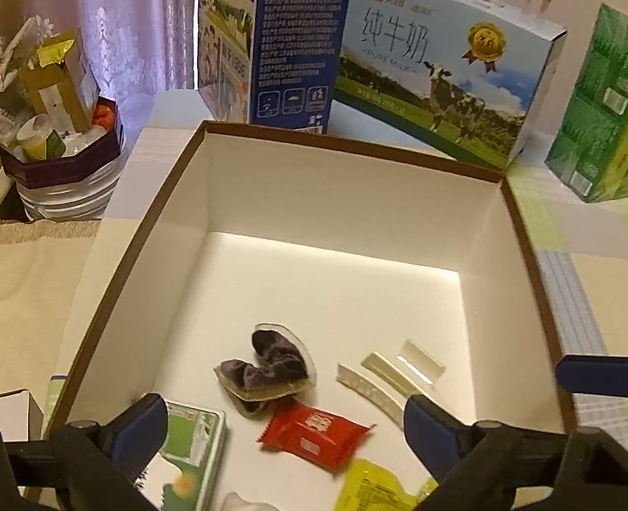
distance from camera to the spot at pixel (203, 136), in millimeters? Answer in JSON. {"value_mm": 344}
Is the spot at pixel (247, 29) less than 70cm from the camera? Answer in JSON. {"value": true}
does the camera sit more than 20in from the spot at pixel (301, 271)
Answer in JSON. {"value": false}
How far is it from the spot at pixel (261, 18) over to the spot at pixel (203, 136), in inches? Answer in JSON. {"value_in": 5.0}
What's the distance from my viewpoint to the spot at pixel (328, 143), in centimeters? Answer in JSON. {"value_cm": 34.7}
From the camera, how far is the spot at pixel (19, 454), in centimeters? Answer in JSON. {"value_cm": 7.9}
